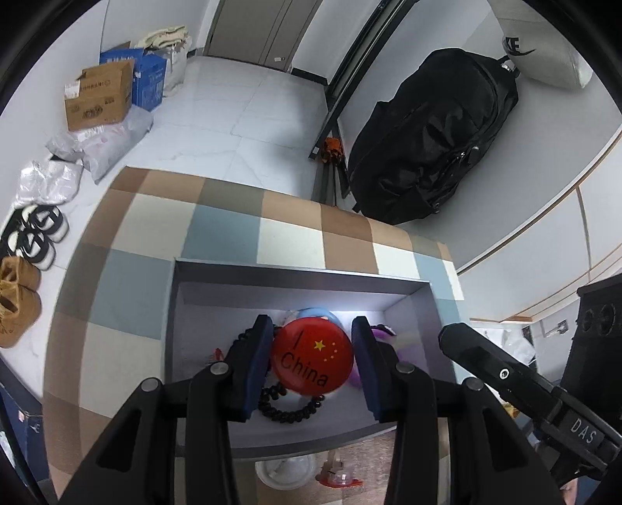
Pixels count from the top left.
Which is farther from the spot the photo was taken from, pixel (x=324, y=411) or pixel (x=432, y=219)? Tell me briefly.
My answer is pixel (x=432, y=219).
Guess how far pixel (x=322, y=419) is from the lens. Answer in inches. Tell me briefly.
It's 5.7 inches away.
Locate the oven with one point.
The camera can't see the oven from here.
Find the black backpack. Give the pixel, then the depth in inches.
(x=431, y=131), 12.6 inches
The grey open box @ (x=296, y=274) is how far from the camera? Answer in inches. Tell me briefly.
5.3 inches or so.
